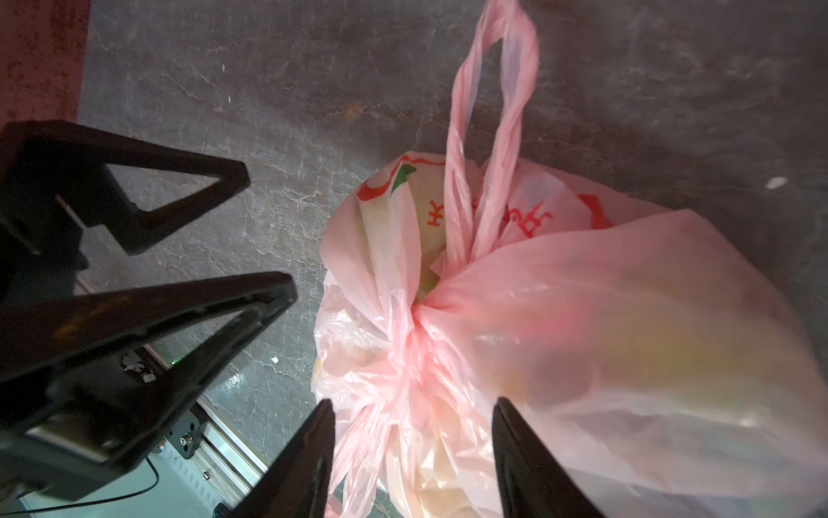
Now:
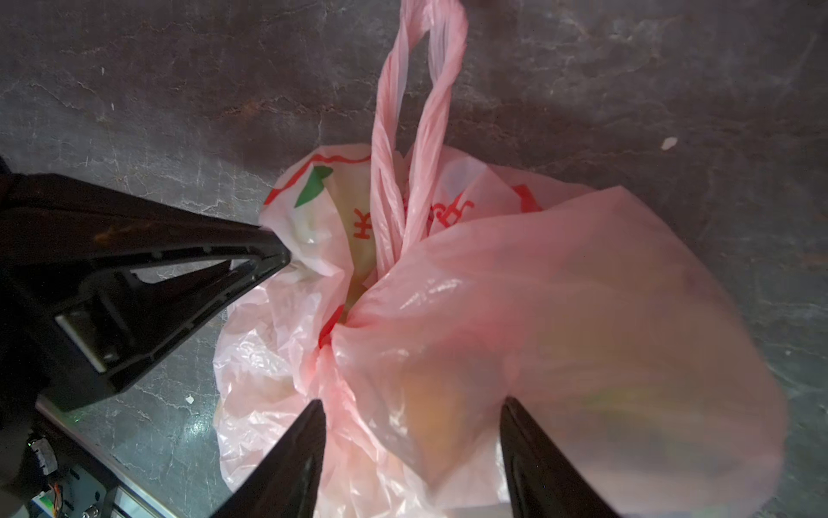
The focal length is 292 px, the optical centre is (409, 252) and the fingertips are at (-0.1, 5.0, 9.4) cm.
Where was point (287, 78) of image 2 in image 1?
[391, 87]
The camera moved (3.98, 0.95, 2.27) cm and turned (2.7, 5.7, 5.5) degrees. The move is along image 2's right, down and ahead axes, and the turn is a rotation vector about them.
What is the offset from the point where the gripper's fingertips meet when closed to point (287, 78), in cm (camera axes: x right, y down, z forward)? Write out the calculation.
Same point in image 1: (391, 87)
Lens distortion: small
Without the rotation = (391, 87) rotated by (-2.7, -5.7, -5.5) degrees = (347, 106)
Parallax in x = 347 - 287 = 60 px
Pixels from centre = 347 - 409 = -62 px
Depth = (focal length * move right - pixels from centre * move ahead) / parallax = (292 * 3.98 - (-62) * 2.27) / 60 = (1162.16 - (-140.74)) / 60 = 1302.9 / 60 = 21.7 cm
Right of the camera: about -9.1 cm
Down from the camera: about -12.1 cm
From the fingertips = (right, down, depth) - fingertips = (-9.1, -12.1, 21.7) - (-0.1, 5.0, 9.4) = (-9.0, -17.1, 12.3) cm
Between the fingers? no
